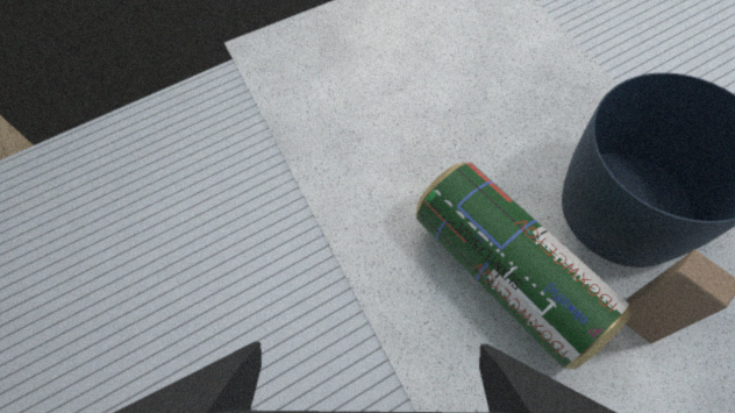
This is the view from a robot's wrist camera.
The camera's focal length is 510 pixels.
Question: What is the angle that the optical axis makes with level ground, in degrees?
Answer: 63

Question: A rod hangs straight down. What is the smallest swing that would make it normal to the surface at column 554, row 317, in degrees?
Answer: 42

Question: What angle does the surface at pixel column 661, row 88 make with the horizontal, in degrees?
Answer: 90

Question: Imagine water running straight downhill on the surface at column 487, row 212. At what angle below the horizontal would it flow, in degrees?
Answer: 3

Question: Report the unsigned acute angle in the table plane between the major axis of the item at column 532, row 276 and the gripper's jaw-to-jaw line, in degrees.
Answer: 50

